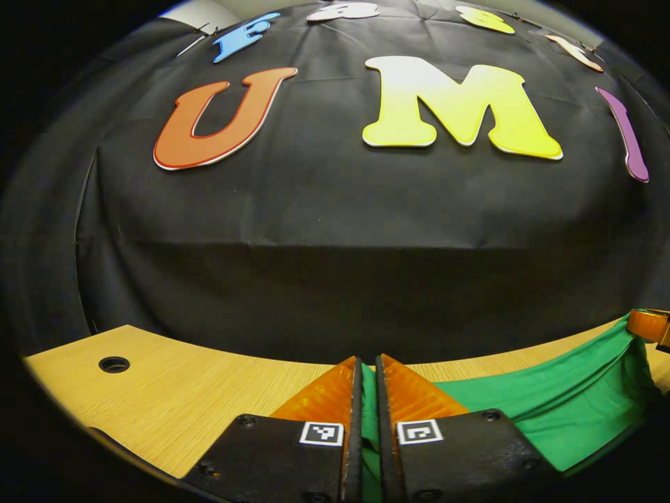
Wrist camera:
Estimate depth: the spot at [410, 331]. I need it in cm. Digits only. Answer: 28.1
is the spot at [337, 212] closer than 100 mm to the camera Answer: nope
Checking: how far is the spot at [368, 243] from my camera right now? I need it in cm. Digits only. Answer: 27.6
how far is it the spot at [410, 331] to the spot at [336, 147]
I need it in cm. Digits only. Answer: 31.1
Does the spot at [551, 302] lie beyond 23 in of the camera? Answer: nope
